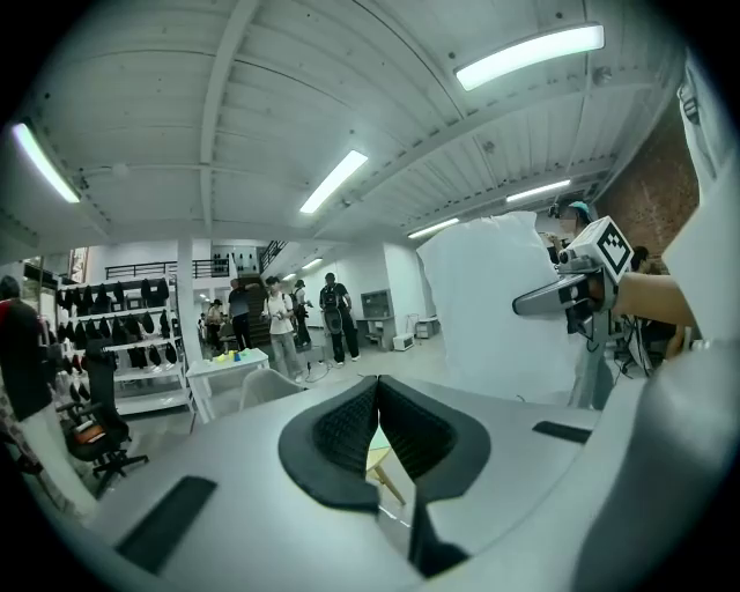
| true distance the spot at x=334, y=288 to the spot at x=308, y=272 | 3.25 meters |
| far object the spot at x=278, y=239 vs the spot at x=338, y=172 | the spot at x=278, y=239 |
| the spot at x=338, y=172 / the spot at x=278, y=239 distance | 2.14 meters |
| the spot at x=308, y=272 or the spot at x=361, y=342 nearer camera | the spot at x=361, y=342 |
| camera-to-spot at x=352, y=252 distance | 4.51 meters |
